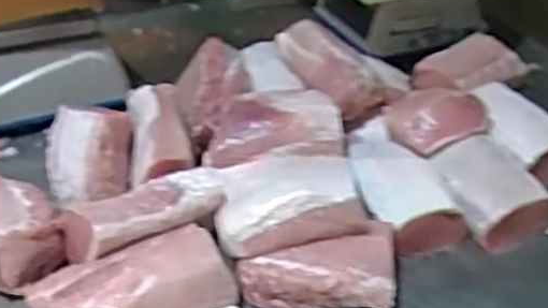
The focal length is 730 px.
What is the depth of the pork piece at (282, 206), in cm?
86.2
